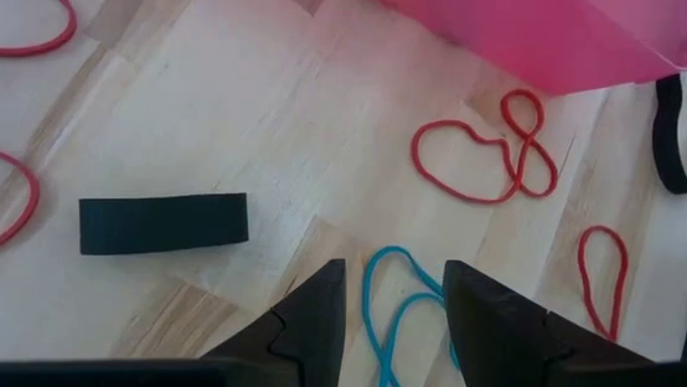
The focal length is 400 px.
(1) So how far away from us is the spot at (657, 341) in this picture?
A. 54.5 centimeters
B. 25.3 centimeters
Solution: B
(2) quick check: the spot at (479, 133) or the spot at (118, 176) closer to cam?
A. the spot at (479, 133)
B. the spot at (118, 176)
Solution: B
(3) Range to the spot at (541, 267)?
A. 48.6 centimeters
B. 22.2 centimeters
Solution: B
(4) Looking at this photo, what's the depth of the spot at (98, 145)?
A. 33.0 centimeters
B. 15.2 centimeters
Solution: B
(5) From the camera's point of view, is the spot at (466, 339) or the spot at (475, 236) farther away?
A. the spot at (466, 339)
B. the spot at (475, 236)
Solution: B
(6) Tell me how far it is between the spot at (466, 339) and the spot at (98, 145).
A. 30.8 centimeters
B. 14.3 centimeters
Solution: B
